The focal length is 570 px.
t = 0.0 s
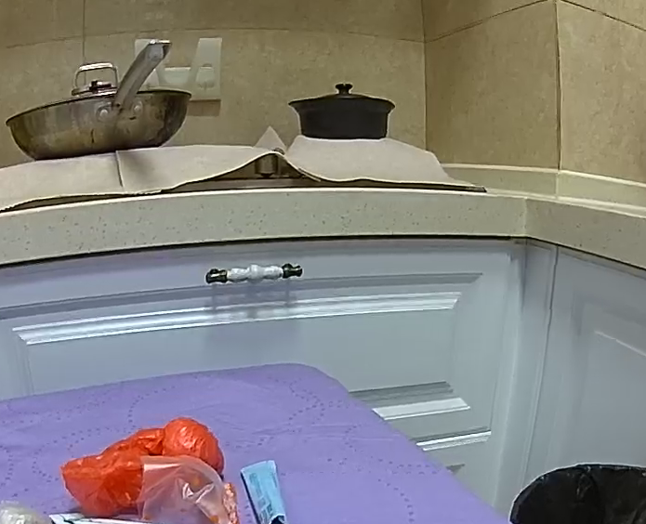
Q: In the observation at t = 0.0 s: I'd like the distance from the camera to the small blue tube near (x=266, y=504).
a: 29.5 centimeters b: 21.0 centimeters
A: a
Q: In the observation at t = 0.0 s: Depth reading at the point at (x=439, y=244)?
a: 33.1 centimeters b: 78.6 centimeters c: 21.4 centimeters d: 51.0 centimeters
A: b
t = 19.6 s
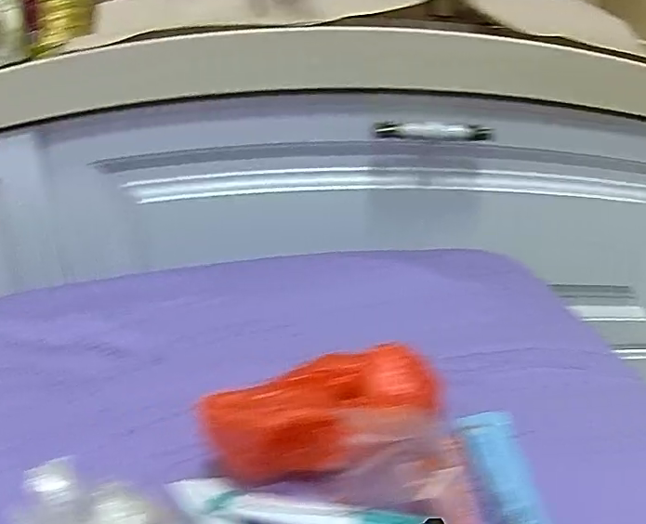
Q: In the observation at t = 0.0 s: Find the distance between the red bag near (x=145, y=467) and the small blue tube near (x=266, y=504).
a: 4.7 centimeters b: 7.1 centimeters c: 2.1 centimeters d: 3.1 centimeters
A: b
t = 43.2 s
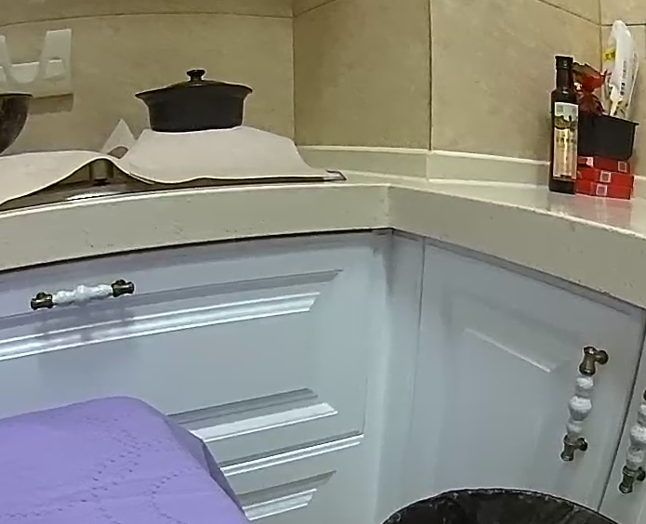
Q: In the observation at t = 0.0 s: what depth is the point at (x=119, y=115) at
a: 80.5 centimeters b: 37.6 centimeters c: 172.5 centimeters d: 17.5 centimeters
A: a
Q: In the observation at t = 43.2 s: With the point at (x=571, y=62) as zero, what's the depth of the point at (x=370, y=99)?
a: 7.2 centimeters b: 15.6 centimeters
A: b
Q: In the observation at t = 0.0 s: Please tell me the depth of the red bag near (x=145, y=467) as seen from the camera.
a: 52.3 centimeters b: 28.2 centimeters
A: b
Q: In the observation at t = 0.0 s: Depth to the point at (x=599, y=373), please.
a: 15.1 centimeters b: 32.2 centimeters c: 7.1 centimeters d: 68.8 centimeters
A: d
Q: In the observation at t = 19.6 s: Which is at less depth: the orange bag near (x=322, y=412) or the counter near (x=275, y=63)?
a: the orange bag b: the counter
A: a
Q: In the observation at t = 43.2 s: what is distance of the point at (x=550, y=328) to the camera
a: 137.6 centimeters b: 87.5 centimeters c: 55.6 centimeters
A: c
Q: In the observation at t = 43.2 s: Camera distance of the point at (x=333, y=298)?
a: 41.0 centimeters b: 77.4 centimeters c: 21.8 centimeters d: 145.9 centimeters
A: b
